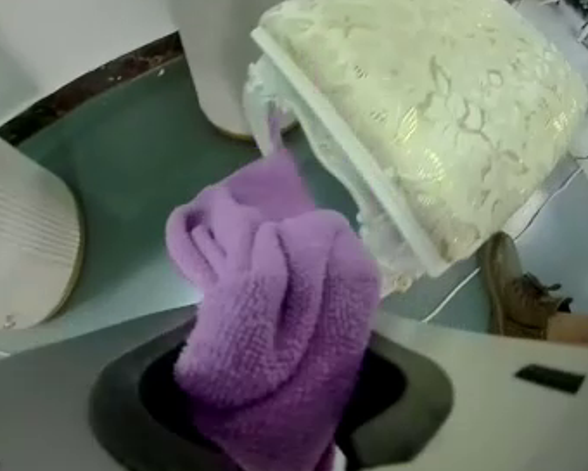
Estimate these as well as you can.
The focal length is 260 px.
Input: How far away does point (71, 239) sit from the point where this was shot (cm)? No need to be exact.
Output: Depth: 45 cm.
Input: how much deeper in the frame is point (312, 2) than the bunched cloth at (275, 329)
Give it in cm. No need to be exact. If it isn't there, say "unknown".
Output: By about 8 cm.
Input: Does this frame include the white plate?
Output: no
Input: Point (249, 317) further away than point (405, 92)?
Output: no
